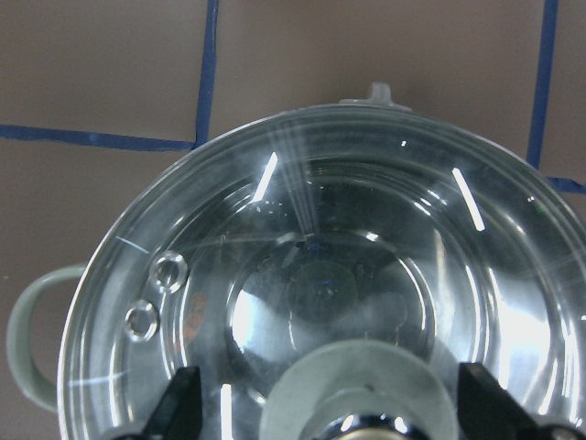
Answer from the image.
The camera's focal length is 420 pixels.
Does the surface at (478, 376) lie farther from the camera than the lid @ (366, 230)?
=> no
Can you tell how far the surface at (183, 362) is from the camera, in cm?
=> Around 25.0 cm.
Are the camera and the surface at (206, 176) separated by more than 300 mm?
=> no
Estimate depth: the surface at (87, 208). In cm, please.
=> Maybe 31.1 cm.
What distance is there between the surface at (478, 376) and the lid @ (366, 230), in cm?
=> About 14.3 cm apart.
